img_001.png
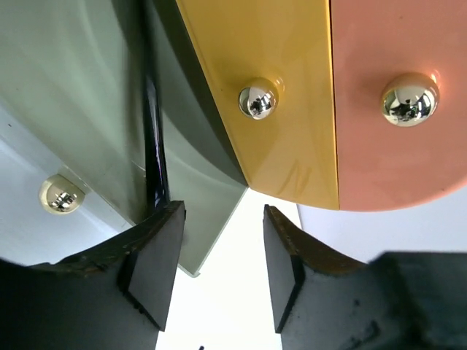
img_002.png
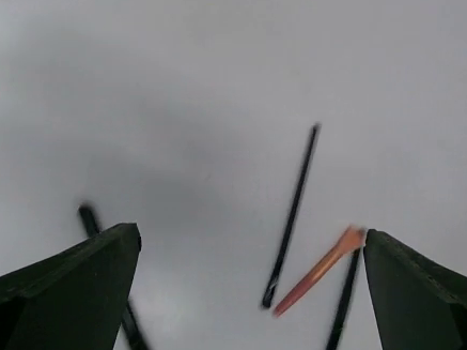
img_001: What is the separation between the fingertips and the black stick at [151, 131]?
11.8 centimeters
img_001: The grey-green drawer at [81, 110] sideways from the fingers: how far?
left by 10.2 centimeters
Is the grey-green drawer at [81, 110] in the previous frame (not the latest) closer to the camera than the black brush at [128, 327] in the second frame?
yes
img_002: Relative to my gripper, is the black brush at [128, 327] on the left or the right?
left
